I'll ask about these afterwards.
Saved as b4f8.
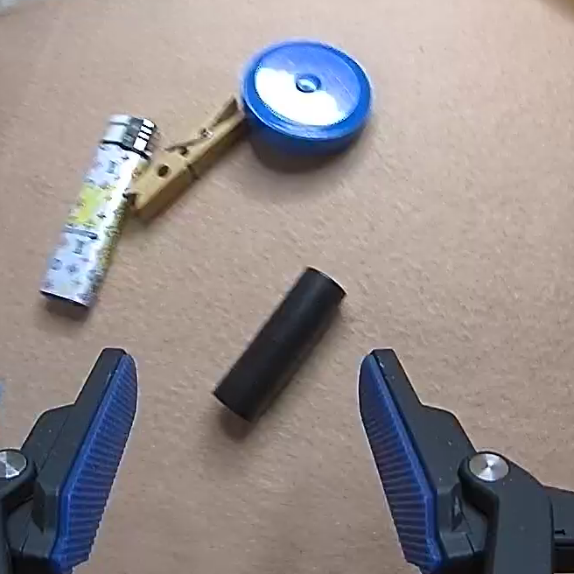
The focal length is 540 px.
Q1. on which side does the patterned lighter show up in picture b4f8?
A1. left

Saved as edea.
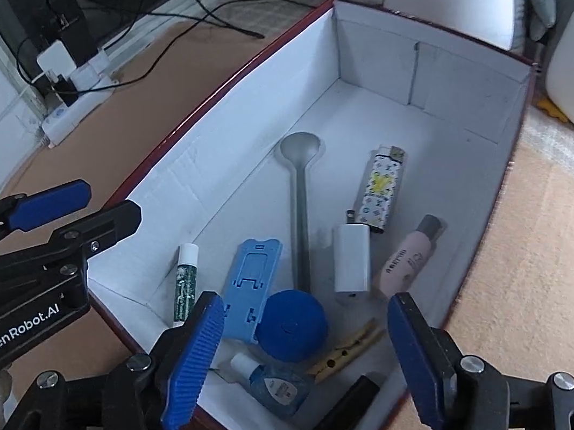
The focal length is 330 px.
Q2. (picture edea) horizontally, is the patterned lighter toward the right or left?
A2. right

